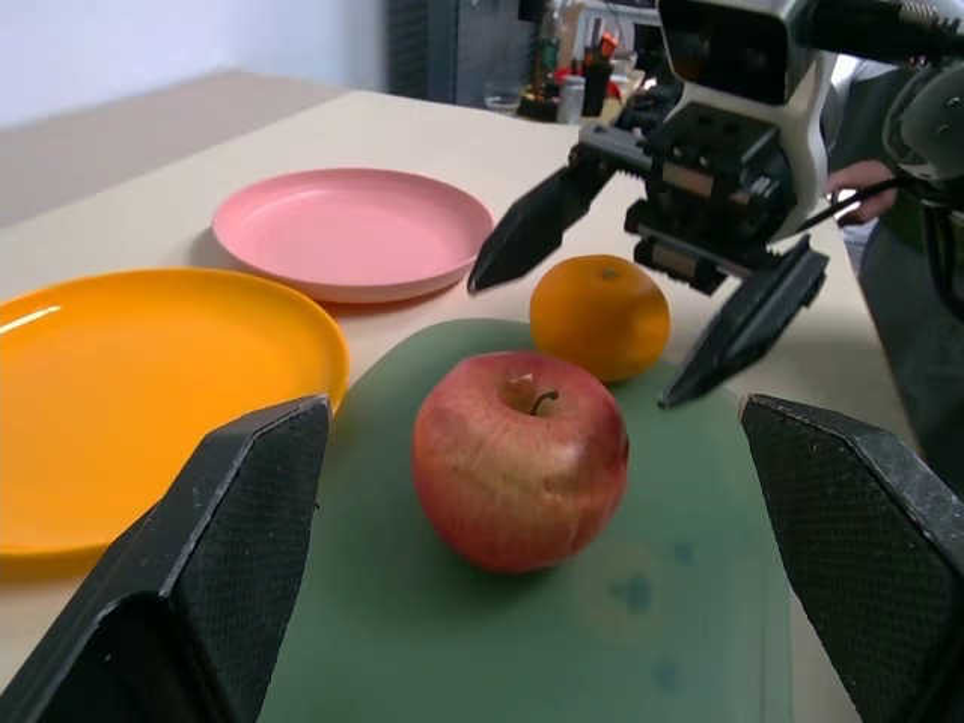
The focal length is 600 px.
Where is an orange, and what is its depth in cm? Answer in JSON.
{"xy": [598, 315], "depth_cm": 28.7}
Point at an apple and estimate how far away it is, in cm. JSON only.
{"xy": [518, 460], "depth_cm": 17.9}
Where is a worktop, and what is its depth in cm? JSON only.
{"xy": [136, 210], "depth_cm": 44.6}
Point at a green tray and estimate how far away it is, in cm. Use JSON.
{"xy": [663, 604], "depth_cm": 21.4}
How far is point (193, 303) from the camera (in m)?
0.338
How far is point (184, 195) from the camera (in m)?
0.477
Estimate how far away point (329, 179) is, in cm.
48.2
